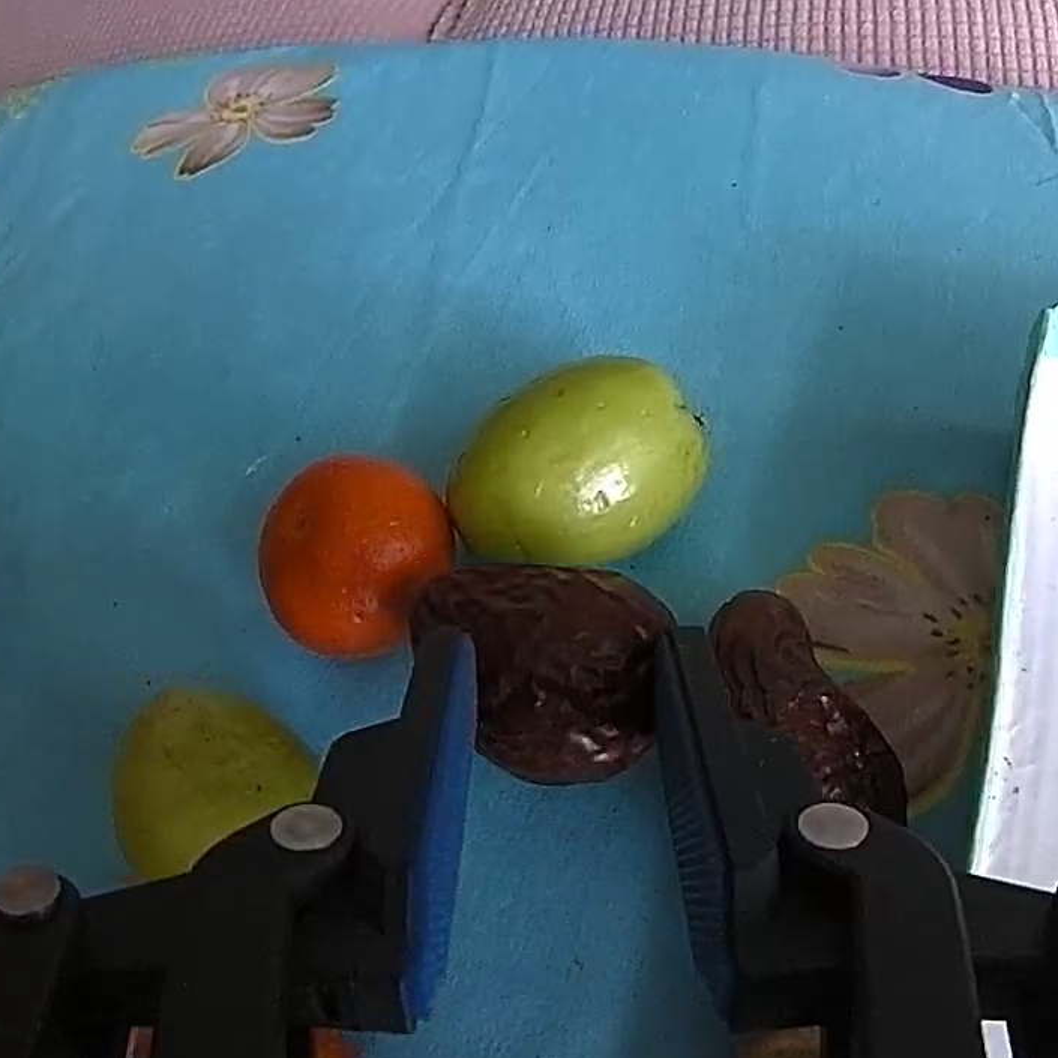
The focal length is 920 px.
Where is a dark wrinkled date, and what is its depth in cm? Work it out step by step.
Location: (562, 643)
Edges: (530, 781), (544, 568)
Size in pixels = √((544 - 530)² + (781 - 568)²) = 213 px
Real size ≈ 3.1 cm
Depth = focal length × real size / size in pixels = 920 × 3.1 / 213 = 13.4 cm
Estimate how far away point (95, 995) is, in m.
0.06
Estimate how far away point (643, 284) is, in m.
0.23
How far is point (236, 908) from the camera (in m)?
0.07
